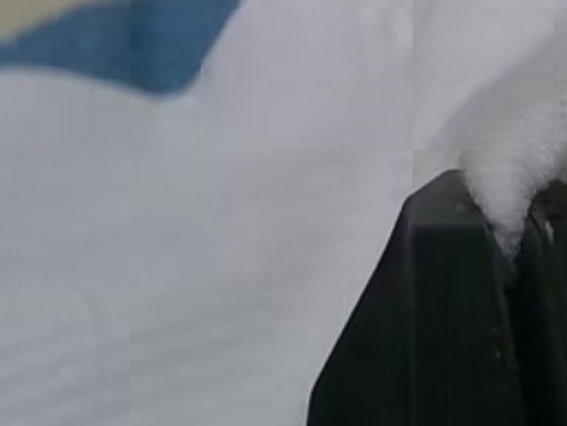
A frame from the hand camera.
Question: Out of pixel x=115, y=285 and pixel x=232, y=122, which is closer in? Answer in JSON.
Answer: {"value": "pixel x=115, y=285"}

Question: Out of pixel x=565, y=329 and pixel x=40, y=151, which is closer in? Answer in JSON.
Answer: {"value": "pixel x=565, y=329"}

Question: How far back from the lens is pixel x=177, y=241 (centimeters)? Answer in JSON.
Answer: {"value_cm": 11.1}

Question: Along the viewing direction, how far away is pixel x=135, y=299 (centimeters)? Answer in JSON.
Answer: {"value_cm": 10.5}

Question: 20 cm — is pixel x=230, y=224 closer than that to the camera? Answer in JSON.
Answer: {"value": true}

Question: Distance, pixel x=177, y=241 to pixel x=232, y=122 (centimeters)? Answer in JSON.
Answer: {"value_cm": 2.3}

